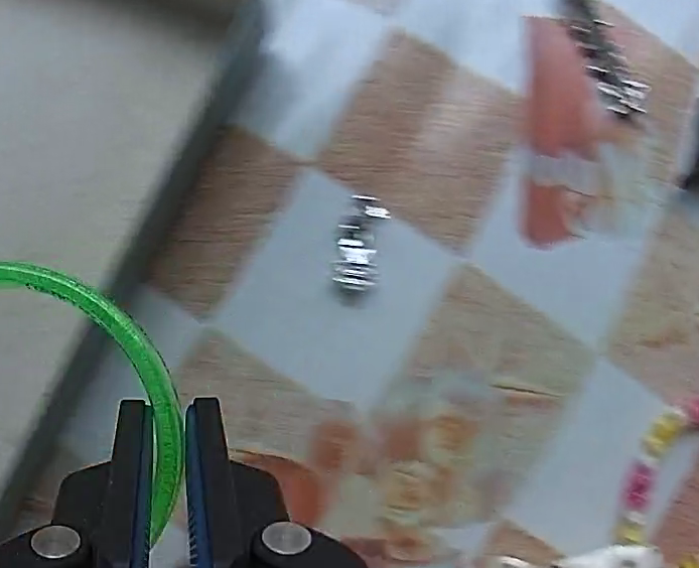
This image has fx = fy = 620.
Give me the range from the camera to the point at (417, 390).
It's about 21.3 cm away.

Which has the lower depth value, the point at (545, 290) or the point at (11, 277)?
The point at (11, 277), it seems.

What's the distance to the point at (627, 445) from the camera position?
The point at (627, 445) sits about 21.4 cm away.

